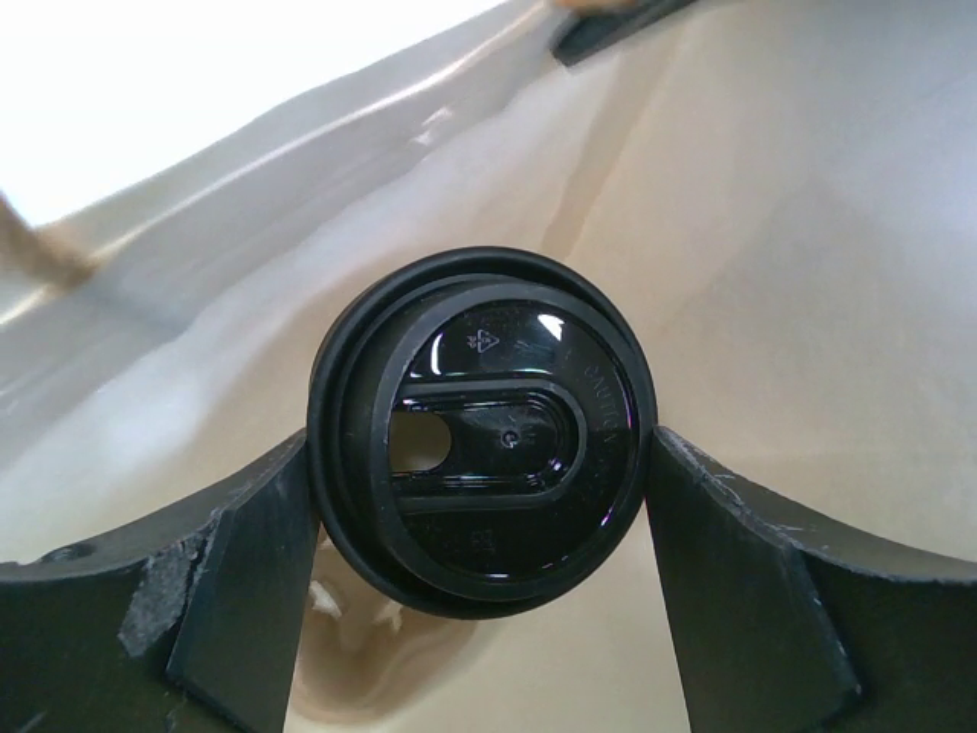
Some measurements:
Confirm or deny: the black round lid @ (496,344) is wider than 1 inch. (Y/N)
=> Y
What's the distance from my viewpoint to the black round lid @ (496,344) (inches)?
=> 5.2 inches
